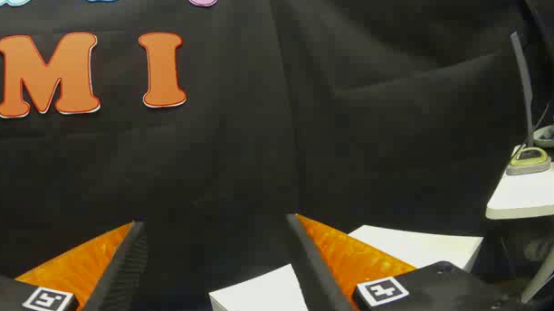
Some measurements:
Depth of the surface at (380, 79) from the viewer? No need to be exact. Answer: Maybe 43 in.
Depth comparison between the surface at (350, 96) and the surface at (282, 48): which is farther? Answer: The surface at (282, 48), by depth.
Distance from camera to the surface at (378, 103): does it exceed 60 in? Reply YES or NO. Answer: NO
